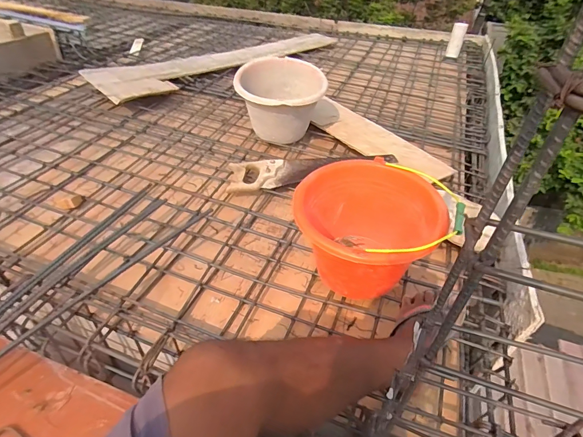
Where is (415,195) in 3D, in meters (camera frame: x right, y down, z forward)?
(0.265, -0.048, 0.792)

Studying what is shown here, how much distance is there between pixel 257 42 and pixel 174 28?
0.527 m

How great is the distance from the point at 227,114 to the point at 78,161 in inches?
20.42

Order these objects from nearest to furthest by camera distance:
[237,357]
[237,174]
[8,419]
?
[237,357] < [8,419] < [237,174]

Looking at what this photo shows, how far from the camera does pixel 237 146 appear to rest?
1.181 metres

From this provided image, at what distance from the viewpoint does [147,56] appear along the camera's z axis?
173.0cm

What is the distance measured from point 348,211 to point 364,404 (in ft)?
1.300

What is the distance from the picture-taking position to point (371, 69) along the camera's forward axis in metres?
1.746

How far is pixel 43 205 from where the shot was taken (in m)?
0.930

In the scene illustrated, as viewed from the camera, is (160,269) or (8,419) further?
(160,269)

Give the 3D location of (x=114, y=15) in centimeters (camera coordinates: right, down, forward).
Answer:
(-106.6, -121.9, 222.1)

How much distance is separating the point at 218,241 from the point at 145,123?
1.994ft

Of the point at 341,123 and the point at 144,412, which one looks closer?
the point at 144,412

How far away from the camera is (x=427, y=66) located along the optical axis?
1842mm

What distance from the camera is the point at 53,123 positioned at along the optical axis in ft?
3.907

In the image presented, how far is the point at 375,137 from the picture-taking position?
1.202 m

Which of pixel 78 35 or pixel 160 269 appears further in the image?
pixel 78 35

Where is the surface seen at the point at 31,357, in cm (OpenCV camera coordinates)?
(-46.3, 24.7, 65.7)

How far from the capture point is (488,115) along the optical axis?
1.414m

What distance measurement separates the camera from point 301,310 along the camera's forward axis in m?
0.757

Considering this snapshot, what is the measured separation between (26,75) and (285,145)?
109.2cm

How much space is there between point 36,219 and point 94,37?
146.9 cm

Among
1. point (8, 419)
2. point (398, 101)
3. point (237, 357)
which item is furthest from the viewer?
point (398, 101)
